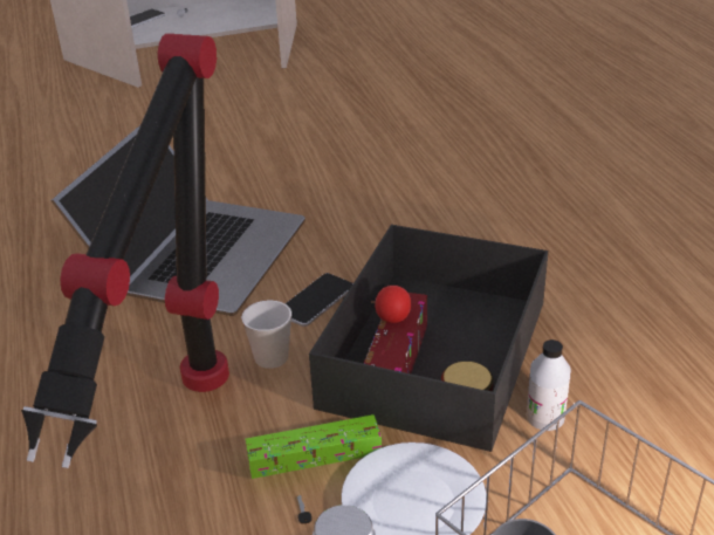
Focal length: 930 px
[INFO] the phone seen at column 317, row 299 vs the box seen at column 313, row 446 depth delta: 0.36 metres
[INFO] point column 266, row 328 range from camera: 1.65 metres
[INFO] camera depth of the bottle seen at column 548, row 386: 1.43 metres
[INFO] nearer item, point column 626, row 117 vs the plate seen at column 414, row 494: The plate seen at column 414, row 494
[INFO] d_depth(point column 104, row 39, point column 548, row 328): 0.94 metres
